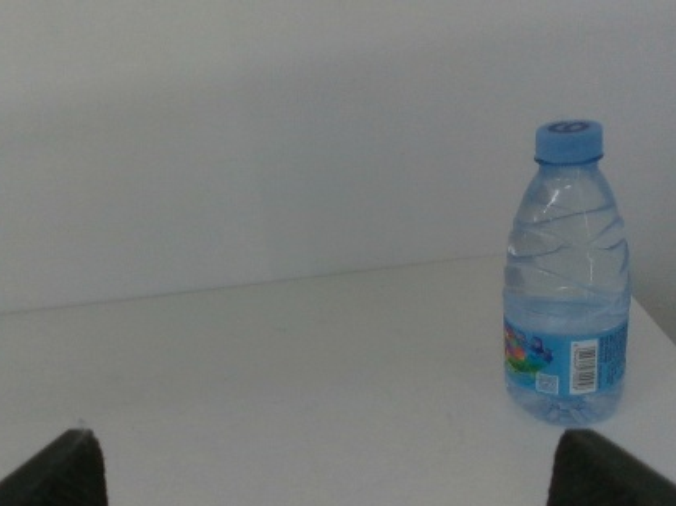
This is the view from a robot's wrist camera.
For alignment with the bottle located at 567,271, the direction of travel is right.
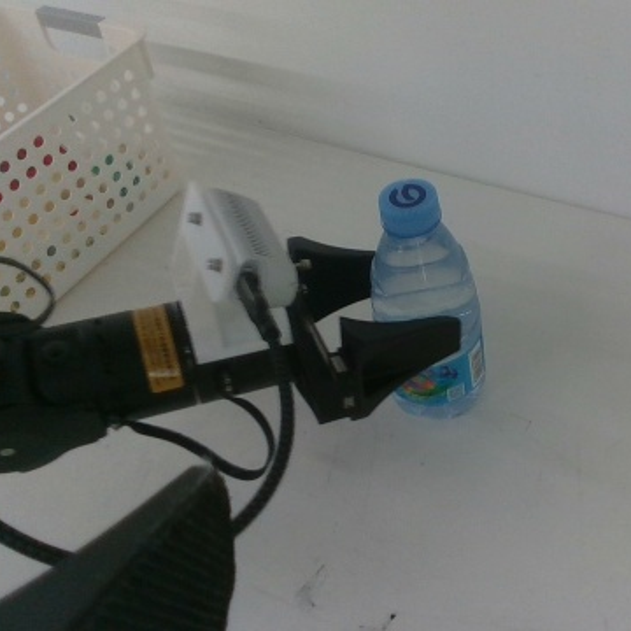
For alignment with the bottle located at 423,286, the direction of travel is left.
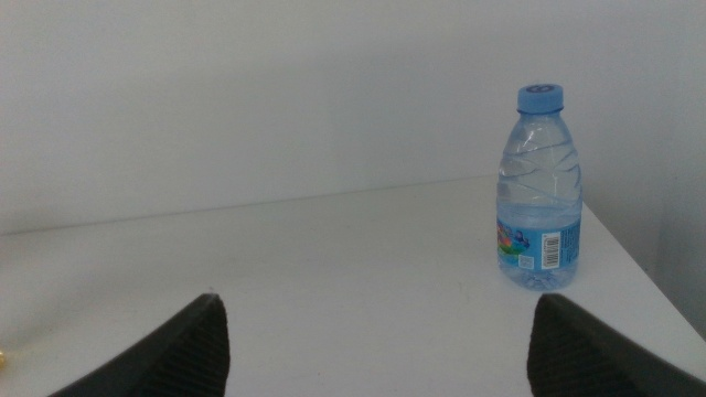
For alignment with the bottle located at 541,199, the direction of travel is right.
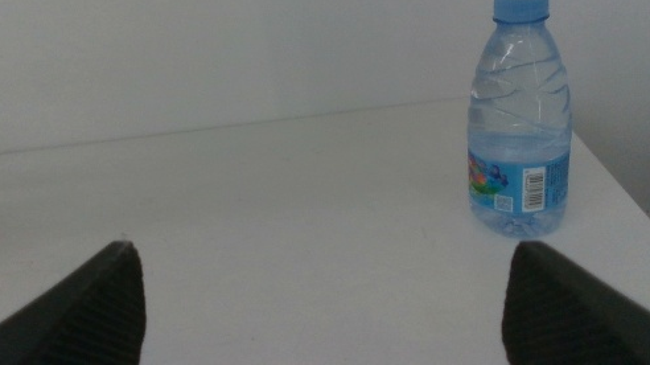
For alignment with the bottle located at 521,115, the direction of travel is right.
